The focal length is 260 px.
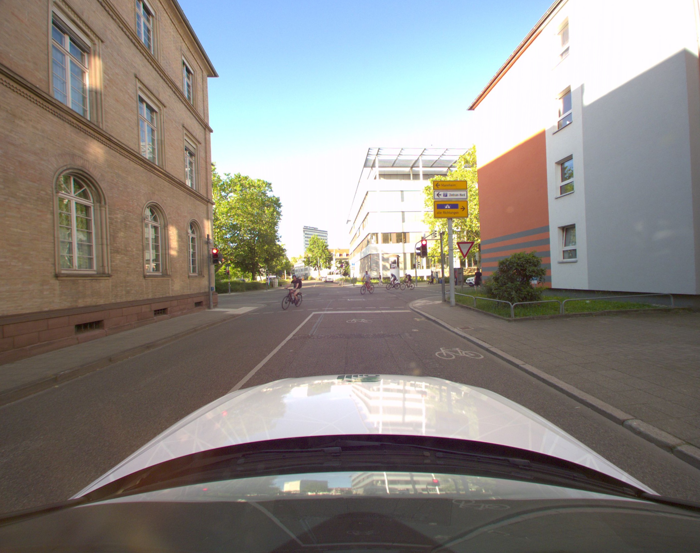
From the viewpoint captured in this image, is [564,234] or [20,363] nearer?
[20,363]

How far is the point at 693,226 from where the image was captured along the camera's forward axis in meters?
7.23

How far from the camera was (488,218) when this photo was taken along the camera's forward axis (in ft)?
53.4

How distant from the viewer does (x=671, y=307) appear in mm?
7441

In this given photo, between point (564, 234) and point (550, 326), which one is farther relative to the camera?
point (564, 234)

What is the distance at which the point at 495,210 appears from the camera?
51.2 feet

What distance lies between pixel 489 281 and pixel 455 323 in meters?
4.73

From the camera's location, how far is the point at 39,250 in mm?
5977

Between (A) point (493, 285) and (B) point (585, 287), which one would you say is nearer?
(A) point (493, 285)

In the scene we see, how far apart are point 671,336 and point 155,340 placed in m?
11.8

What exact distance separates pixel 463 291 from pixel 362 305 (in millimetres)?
4933

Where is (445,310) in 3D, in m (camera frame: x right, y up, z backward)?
(3.62, -1.40, -10.46)

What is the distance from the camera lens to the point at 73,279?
6749mm

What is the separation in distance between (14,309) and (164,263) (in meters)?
5.46

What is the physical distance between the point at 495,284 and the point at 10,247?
12.9m

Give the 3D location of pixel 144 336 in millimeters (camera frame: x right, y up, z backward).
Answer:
(-6088, -1753, -7594)

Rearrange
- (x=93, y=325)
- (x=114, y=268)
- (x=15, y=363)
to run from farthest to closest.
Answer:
(x=114, y=268), (x=93, y=325), (x=15, y=363)

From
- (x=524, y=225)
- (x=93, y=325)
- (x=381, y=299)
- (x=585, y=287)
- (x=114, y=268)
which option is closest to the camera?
(x=93, y=325)

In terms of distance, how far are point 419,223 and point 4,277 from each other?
47518mm

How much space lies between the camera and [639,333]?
5477mm

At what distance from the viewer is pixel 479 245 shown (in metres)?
18.6

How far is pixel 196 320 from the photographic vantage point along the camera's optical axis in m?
10.1

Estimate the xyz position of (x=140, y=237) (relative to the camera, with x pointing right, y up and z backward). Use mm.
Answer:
(-7587, 1320, -9282)
